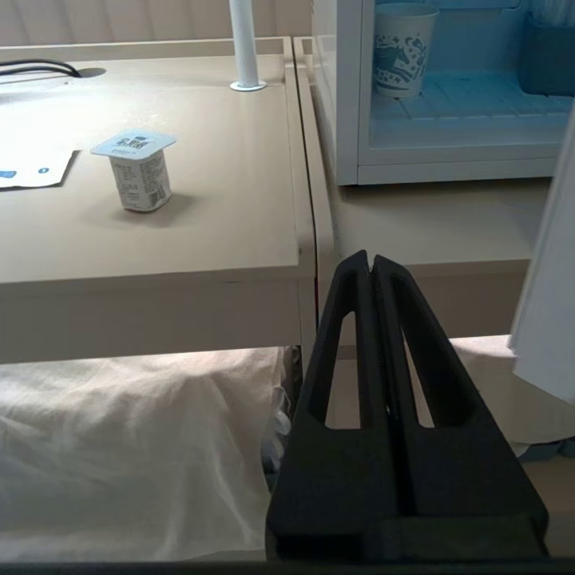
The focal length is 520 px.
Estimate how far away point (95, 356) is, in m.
0.497
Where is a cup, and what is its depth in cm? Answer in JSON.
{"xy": [135, 168], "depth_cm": 48.8}
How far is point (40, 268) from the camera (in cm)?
45.0
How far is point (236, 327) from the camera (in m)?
0.490
